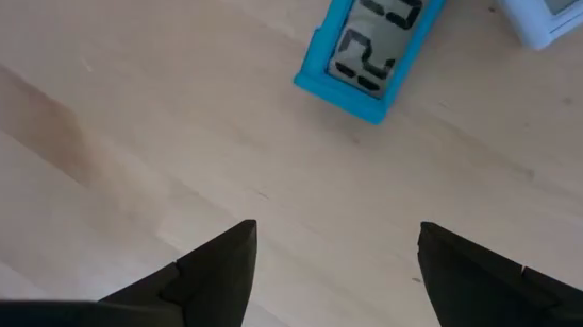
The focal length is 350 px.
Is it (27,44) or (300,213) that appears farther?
(27,44)

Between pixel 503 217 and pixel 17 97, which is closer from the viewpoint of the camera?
pixel 503 217

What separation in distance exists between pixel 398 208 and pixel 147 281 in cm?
10.6

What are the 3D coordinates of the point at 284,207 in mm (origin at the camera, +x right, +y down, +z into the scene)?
(-3, 21, 166)

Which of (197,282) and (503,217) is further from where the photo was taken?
(503,217)

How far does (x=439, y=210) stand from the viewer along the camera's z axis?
136 millimetres

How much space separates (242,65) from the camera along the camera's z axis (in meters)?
0.15

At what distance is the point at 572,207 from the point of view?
117 millimetres

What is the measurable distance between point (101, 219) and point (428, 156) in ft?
0.68

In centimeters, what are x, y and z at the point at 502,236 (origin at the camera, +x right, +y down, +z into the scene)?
(8.2, 2.8, 13.0)

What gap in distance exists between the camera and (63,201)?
23.8cm

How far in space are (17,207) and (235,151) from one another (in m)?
0.21

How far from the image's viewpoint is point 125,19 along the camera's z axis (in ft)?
0.54

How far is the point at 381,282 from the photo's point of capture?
15.9cm

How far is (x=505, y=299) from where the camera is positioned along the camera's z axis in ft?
0.21

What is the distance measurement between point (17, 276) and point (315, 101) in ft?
1.07

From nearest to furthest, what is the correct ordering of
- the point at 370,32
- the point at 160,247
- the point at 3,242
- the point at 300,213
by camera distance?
the point at 370,32 → the point at 300,213 → the point at 160,247 → the point at 3,242

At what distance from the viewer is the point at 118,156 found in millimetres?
200

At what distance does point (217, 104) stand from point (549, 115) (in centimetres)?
13.0

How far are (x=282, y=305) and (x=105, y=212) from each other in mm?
128

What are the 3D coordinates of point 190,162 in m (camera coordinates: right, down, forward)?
(-0.052, 0.000, 0.180)

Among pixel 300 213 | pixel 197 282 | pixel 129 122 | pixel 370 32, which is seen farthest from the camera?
pixel 129 122

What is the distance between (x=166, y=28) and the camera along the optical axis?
0.519ft
